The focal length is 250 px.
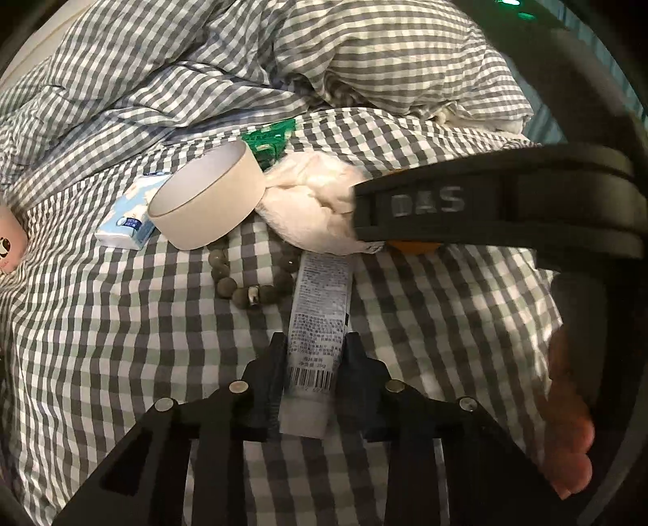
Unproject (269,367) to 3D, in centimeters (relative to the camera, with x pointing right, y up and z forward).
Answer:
(-1.8, -3.5, 9.2)

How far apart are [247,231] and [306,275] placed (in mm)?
59

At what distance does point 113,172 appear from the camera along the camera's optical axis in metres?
0.214

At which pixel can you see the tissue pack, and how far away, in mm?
(128, 219), 144 mm

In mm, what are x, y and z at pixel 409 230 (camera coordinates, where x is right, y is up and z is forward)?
(25, 12, 61)

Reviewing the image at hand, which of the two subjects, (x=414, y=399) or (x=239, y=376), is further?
(x=239, y=376)

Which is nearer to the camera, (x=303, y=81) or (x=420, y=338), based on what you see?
(x=420, y=338)

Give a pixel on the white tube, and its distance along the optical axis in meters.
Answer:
[318, 323], 0.122 meters

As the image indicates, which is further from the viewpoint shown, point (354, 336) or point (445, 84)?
point (445, 84)

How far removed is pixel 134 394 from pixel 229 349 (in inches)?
2.55

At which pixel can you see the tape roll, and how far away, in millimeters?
[207,211], 126 millimeters

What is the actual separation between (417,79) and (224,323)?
0.311 m

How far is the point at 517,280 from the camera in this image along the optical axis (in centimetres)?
14.1

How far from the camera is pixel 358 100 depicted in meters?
0.257

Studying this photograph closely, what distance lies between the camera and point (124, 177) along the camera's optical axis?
8.04 inches

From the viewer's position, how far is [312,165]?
137mm

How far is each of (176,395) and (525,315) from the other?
8.78 inches

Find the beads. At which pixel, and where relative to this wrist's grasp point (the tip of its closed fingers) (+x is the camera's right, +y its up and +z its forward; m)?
(243, 287), offset (-0.042, 0.029, 0.011)

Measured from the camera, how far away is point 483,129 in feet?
0.934

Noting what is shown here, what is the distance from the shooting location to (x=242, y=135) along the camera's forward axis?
0.237m

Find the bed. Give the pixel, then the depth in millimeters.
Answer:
(121, 343), 115 millimeters

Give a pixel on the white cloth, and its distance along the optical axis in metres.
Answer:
(312, 211), 0.133 metres

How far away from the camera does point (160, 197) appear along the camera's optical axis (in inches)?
5.75
